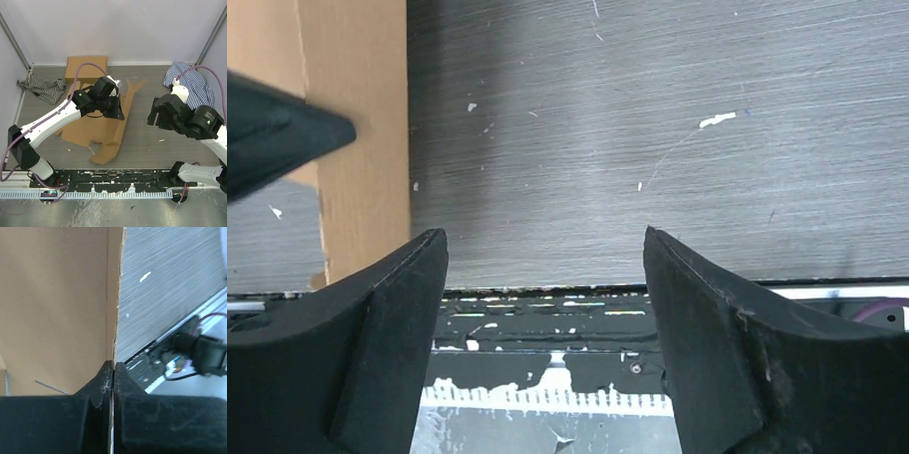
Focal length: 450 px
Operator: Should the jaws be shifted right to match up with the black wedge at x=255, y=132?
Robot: no
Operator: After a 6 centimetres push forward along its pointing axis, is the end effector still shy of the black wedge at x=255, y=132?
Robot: yes
